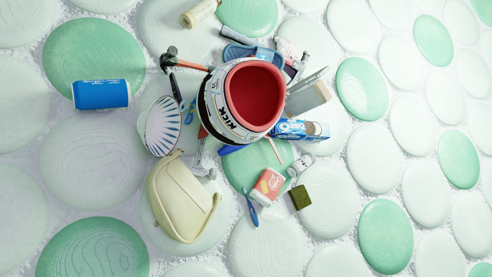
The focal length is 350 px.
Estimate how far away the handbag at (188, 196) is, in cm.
98.5
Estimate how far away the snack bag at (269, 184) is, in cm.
112.9
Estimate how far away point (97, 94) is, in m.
0.927
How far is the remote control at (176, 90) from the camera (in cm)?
107.7
